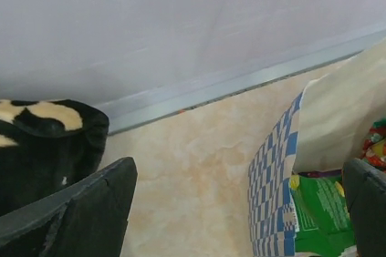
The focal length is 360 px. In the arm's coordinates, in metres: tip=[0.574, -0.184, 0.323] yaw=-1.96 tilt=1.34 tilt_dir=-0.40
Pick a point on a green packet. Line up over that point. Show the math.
Green packet: pixel (322, 217)
Spot straight below the gripper: (238, 253)
Gap right in the picture ≈ 0.071 m
Gap up in the picture ≈ 0.014 m
Picture right, in the arm's axes = (cos(yaw), sin(yaw)) = (cos(-1.96), sin(-1.96)) = (-0.379, -0.925)
Picture up, in the arm's axes = (-sin(yaw), cos(yaw)) = (0.925, -0.379)
Move = gap right · picture right + gap up · picture up = 0.071 · (-0.379, -0.925) + 0.014 · (0.925, -0.379) = (-0.014, -0.071) m
Goal = tip + move = (0.574, -0.184) + (-0.014, -0.071) = (0.560, -0.255) m
Length of the move = √((-0.014)² + (-0.071)²) = 0.072 m
Lined up before moving (within 0.02 m)? 0.072 ≥ 0.02, so no
